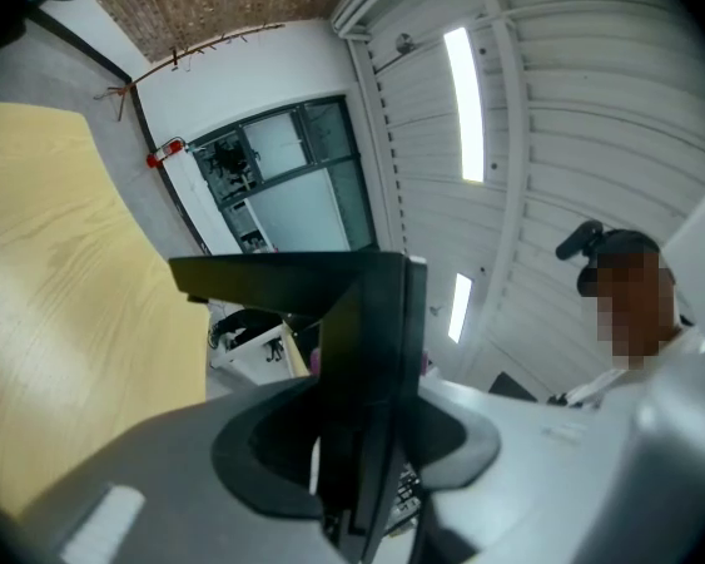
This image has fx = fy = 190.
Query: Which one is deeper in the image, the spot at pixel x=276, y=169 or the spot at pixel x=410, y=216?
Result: The spot at pixel x=410, y=216.
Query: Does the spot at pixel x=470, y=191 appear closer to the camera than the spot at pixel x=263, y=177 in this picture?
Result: Yes.
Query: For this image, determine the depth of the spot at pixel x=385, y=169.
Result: 2.40 m.
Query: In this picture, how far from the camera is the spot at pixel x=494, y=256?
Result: 1.69 m.
